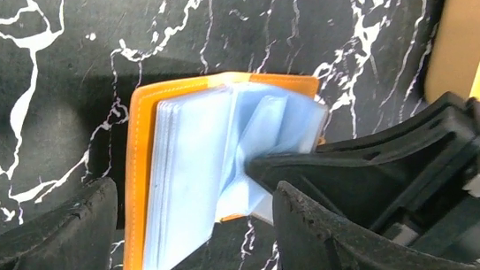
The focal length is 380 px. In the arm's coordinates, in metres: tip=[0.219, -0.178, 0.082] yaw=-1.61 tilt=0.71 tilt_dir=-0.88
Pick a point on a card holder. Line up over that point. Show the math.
Card holder: at (149, 95)
Spot straight below the gripper: (159, 156)
Error right in the image ~ -0.001 m
Error up in the image ~ 0.028 m
Image right, in the arm's axes = (cos(yaw), sin(yaw)) = (cos(-1.61), sin(-1.61)) = (-0.039, -0.999)
Image up, in the arm's axes = (-sin(yaw), cos(yaw)) = (0.999, -0.039)
Move = error right * image right + error up * image up = -0.001 * (-0.039, -0.999) + 0.028 * (0.999, -0.039) = (0.028, 0.000) m
Target = tip + move = (0.219, -0.178) + (0.028, 0.000) = (0.247, -0.178) m
Length of the move = sqrt(0.028**2 + 0.000**2) = 0.028 m
Lined up already (within 0.02 m)? 0.028 >= 0.02, so no
